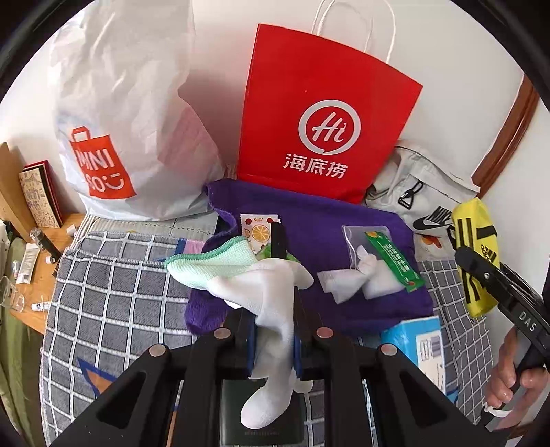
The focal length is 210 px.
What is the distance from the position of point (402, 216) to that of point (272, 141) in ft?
0.961

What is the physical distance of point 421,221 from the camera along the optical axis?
1.196ft

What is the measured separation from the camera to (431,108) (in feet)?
0.965

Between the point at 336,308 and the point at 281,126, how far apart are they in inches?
9.88

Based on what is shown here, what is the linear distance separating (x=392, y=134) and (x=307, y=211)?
18.7 centimetres

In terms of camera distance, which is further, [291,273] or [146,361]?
[291,273]

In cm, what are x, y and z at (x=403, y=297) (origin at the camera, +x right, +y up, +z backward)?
(21.3, -9.5, -28.5)

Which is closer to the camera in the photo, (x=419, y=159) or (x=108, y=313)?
(x=108, y=313)

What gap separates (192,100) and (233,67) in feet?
0.301

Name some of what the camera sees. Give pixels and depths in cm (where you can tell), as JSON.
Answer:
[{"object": "purple cloth", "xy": [316, 220], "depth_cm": 34.4}, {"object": "checked bed cover", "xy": [110, 275], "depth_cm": 22.3}, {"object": "mint-green cloth", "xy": [210, 266]}, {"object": "clear plastic packet", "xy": [371, 241]}, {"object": "white sock", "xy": [272, 330], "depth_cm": 8.9}, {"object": "red paper bag", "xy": [323, 113], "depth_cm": 22.6}]

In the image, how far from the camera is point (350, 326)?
8.77 inches

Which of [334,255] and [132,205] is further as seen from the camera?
[334,255]

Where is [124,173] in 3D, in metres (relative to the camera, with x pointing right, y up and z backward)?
(-0.158, 0.070, -0.179)

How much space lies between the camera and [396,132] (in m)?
0.239

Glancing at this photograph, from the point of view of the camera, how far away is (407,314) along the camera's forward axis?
0.868 feet

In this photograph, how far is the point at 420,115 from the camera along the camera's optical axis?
1.030 feet

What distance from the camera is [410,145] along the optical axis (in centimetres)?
28.6

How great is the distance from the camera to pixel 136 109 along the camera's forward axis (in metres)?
0.131
